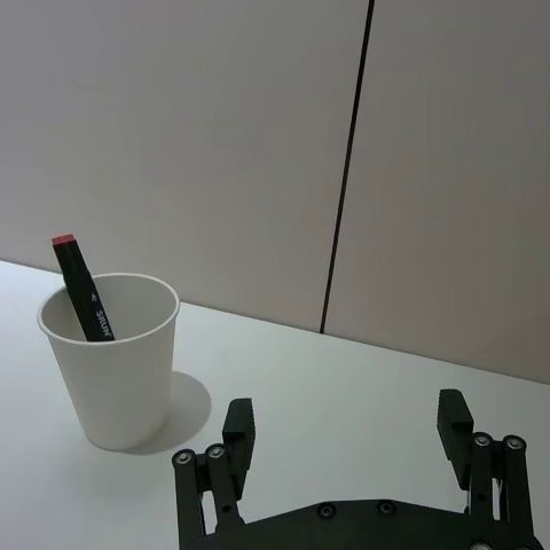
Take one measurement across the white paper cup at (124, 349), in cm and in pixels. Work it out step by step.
Actual size ≈ 12.9 cm
Edge pixels: (94, 277), (158, 428)
Size in pixels = √((158 - 94)² + (428 - 277)²) = 164 px
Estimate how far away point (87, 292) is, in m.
0.321
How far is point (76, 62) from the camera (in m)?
0.416
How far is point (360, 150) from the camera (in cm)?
40.5
